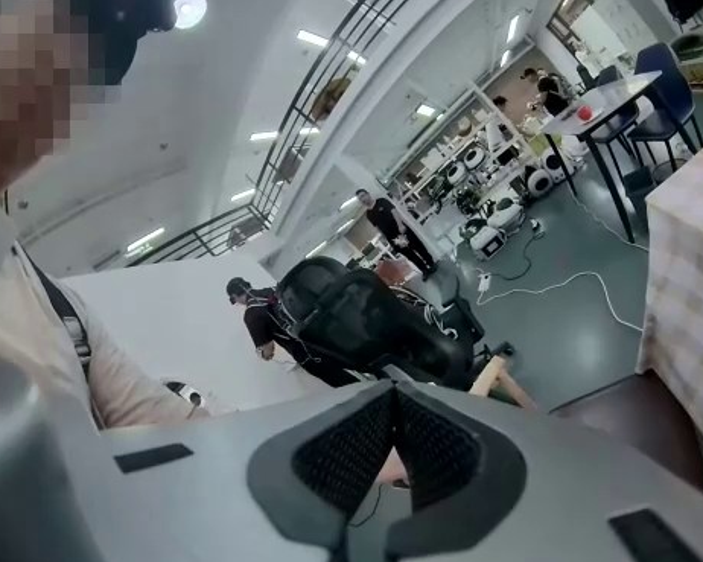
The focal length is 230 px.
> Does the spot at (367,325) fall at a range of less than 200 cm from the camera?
yes
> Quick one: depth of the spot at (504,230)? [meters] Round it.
2.05 m
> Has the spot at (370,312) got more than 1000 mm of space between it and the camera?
no
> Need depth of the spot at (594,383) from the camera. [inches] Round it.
22 in
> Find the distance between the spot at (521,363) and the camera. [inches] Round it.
38 in
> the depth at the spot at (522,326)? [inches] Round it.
45 in
